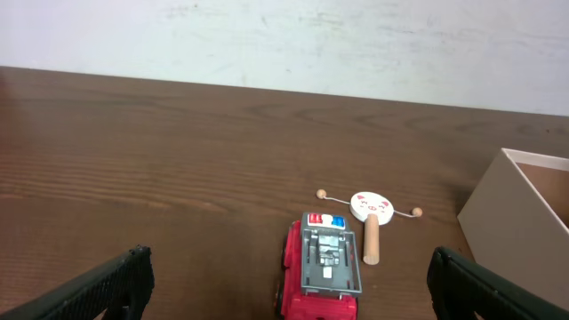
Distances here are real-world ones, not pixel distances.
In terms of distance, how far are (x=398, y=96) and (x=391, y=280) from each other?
446 mm

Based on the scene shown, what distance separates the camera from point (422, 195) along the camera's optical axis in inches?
14.96

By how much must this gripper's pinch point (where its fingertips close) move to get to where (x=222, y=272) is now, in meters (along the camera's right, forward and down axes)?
(-0.058, 0.170, 0.069)

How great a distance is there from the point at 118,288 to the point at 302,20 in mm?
541

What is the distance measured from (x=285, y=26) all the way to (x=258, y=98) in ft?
0.465

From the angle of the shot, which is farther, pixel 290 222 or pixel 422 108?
pixel 422 108

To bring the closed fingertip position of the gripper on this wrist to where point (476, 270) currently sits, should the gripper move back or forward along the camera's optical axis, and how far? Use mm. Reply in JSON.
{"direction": "back", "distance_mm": 19}

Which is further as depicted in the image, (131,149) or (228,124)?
(228,124)

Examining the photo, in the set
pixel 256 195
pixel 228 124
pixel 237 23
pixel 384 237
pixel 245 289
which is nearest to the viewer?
pixel 245 289

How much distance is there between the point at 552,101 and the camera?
24.47 inches

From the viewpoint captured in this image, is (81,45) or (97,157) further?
(81,45)

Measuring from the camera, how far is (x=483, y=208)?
30.2 cm

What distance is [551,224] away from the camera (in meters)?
0.212

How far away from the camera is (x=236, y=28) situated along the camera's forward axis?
1.757 feet

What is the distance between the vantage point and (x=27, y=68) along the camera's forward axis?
22.77 inches

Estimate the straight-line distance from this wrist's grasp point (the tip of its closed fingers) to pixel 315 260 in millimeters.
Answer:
114

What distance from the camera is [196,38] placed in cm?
54.7

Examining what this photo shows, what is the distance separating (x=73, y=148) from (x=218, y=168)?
0.660 ft

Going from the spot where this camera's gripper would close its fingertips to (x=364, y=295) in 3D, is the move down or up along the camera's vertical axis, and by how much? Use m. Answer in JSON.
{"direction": "down", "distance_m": 0.088}

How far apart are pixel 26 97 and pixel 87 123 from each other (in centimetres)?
15.1

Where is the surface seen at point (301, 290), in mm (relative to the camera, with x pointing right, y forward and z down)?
(10, 189, 85)

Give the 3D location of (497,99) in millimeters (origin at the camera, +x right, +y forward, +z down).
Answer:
(454, 617, -133)

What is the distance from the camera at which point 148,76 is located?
0.591m

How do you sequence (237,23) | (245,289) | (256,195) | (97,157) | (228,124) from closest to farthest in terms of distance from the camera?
1. (245,289)
2. (256,195)
3. (97,157)
4. (228,124)
5. (237,23)

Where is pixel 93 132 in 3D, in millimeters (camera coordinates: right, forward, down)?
(-285, 422, -41)

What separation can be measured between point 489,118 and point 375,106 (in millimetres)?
242

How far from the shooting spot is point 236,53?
22.17 inches
